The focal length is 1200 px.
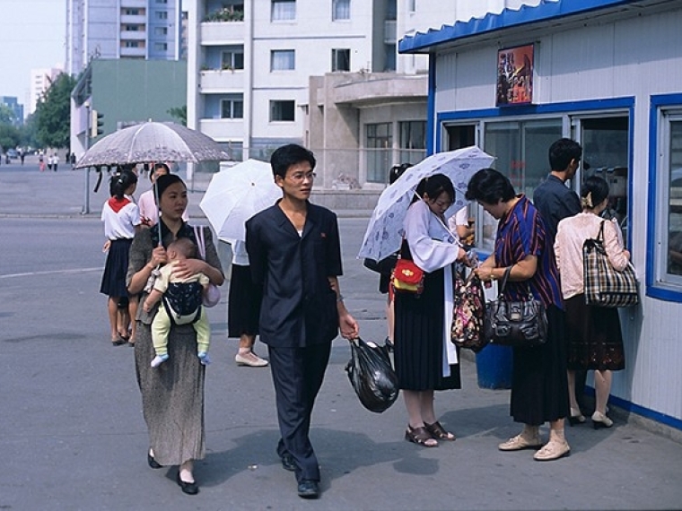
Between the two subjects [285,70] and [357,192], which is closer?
[357,192]

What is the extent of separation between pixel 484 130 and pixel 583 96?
1755mm

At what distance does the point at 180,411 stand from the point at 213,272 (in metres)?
0.80

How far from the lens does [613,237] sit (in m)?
7.84

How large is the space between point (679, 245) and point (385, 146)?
1751 inches

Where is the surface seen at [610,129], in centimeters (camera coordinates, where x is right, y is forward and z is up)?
(203, 902, 95)

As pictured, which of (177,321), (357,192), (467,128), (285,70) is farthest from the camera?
(285,70)

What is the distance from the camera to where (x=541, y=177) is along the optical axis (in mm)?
10051

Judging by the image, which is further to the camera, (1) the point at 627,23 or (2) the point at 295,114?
(2) the point at 295,114

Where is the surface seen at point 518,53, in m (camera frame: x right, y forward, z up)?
(1.44, 9.75, 1.64)

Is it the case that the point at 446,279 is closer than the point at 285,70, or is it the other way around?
the point at 446,279

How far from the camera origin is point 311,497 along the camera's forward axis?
6.59 meters

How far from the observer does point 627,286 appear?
784 cm

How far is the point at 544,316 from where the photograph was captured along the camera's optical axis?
7.07 metres

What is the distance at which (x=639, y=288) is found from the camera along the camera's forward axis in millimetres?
8069

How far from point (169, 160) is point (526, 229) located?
2115mm

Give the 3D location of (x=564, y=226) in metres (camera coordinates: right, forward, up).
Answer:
(1.50, 8.02, 0.19)

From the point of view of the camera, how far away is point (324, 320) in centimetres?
672

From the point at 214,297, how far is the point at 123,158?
942mm

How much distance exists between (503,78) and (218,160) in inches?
142

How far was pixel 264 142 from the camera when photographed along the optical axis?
6810 centimetres

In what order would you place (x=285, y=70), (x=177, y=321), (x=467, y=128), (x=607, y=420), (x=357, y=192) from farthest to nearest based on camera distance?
(x=285, y=70) > (x=357, y=192) > (x=467, y=128) > (x=607, y=420) > (x=177, y=321)

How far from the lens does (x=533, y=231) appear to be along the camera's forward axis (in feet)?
23.1
